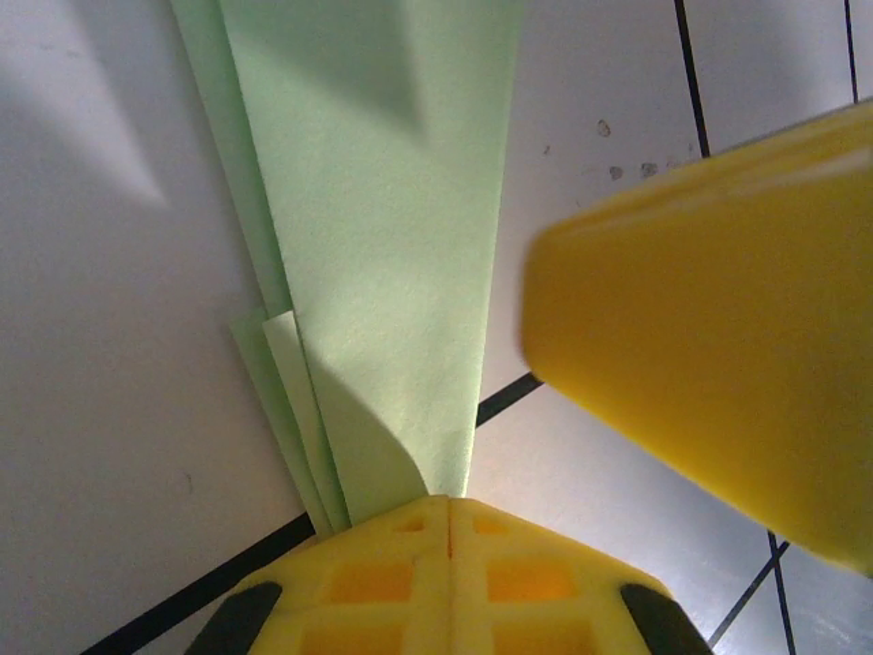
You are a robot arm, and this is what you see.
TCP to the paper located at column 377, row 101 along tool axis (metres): 0.02
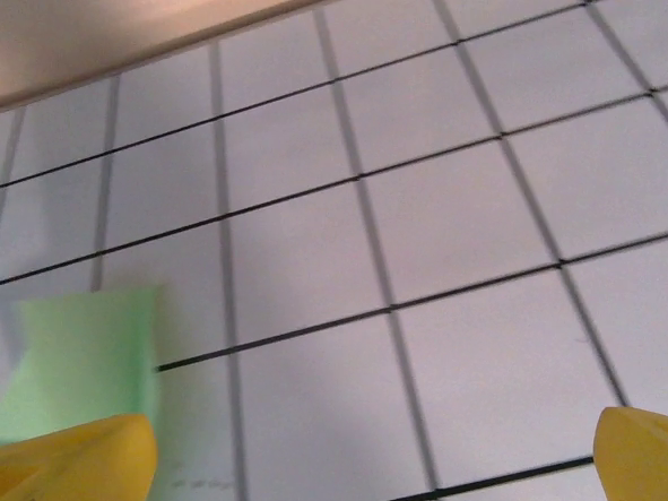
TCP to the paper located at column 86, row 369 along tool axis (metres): 0.16
